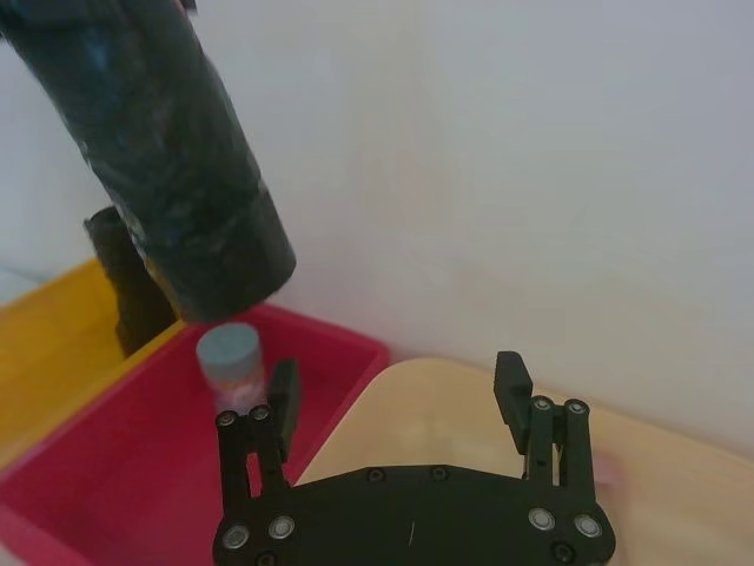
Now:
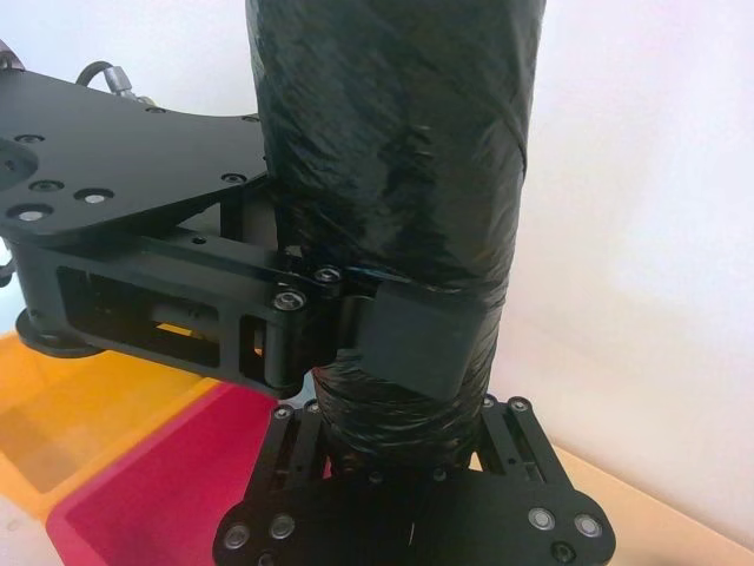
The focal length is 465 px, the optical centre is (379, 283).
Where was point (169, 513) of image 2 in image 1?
[106, 490]
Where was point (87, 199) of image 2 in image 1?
out of view
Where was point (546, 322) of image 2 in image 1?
[424, 249]
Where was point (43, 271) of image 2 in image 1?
out of view
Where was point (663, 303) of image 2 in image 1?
[509, 209]
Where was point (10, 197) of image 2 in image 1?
out of view
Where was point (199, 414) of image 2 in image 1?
[122, 390]
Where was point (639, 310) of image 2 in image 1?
[492, 220]
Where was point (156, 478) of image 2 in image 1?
[86, 455]
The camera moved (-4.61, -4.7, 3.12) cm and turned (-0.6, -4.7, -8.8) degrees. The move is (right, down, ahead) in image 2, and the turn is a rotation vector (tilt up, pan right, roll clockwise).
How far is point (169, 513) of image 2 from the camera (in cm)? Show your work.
Same point in image 1: (106, 490)
Lens distortion: small
Corrected for the turn = (106, 490) rotated by (0.6, 4.7, 8.8) degrees = (130, 436)
Shift in y = 436 - 513 = -77 px
Pixels from centre = 436 - 283 = 153 px
Depth = (focal length * move down - pixels from centre * move ahead) / shift = (465 * (-4.7) - 153 * 3.12) / (-77) = (-2185.5 - 477.36) / (-77) = -2662.86 / (-77) = 34.6 cm
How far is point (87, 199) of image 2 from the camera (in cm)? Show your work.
Same point in image 1: out of view, so can't triangulate
Depth by eye ≈ 9.0 cm
